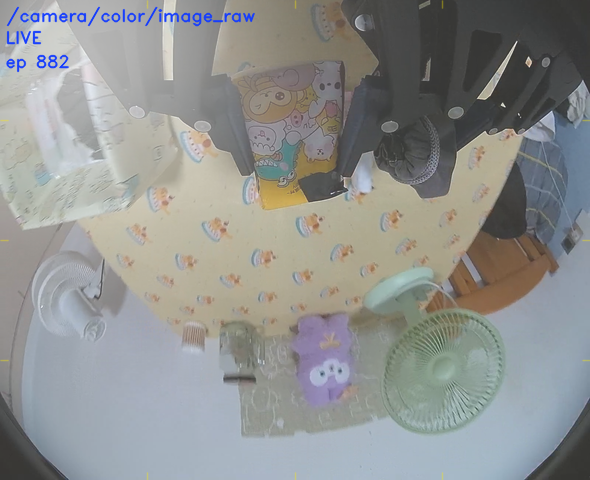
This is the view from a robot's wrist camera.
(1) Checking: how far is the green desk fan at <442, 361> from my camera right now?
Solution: About 24.0 cm
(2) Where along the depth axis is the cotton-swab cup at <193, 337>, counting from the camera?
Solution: About 43.5 cm
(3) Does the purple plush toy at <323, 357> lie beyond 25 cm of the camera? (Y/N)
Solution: Y
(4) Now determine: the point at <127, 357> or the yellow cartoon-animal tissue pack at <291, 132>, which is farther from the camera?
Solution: The point at <127, 357>
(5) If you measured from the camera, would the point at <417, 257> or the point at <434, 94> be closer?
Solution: The point at <434, 94>
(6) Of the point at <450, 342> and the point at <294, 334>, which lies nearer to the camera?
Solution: The point at <450, 342>
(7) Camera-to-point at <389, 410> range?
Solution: About 25.0 cm
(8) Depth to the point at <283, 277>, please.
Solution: About 36.6 cm
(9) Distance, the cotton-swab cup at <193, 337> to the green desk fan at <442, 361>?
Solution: About 49.2 cm
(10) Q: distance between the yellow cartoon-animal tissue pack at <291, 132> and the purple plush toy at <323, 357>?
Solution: About 46.3 cm
